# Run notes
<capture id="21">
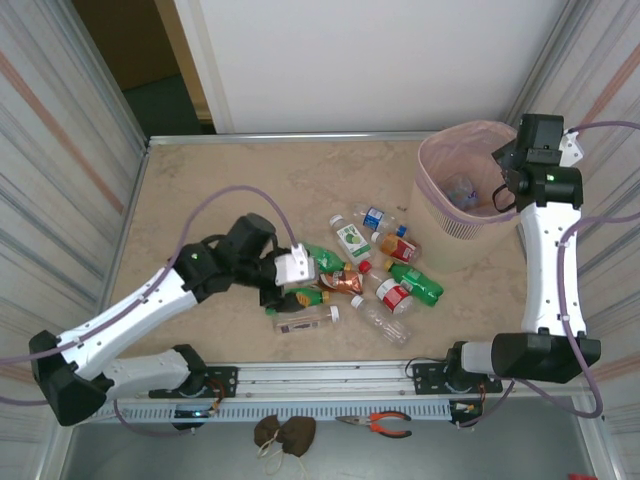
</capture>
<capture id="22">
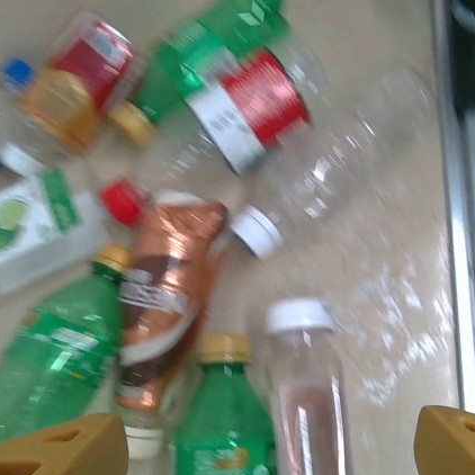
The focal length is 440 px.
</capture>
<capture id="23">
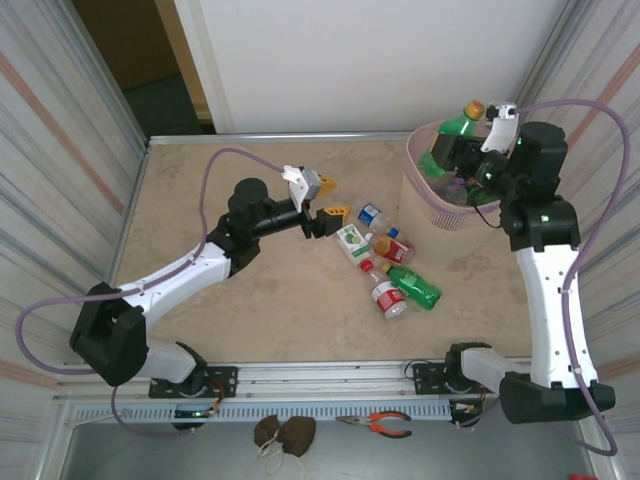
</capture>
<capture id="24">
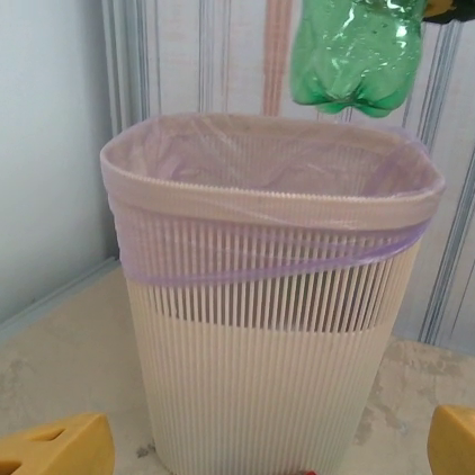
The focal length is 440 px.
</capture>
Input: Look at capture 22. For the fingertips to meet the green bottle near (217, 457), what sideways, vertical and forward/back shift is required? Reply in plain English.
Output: The end effector reaches the green bottle near (217, 457) with its fingertips after moving 2.5 centimeters left, 11.6 centimeters down and 9.1 centimeters forward.
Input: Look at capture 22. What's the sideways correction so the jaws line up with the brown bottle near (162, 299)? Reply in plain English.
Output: The sideways correction needed to align the end effector with the brown bottle near (162, 299) is 6.2 centimeters left.
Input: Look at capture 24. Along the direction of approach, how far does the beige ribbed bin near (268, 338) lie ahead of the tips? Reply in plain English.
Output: In the gripper's forward direction, the gap from the tips to the beige ribbed bin near (268, 338) measures 18.7 centimeters.
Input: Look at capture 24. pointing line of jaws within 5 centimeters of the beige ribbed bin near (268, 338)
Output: nope
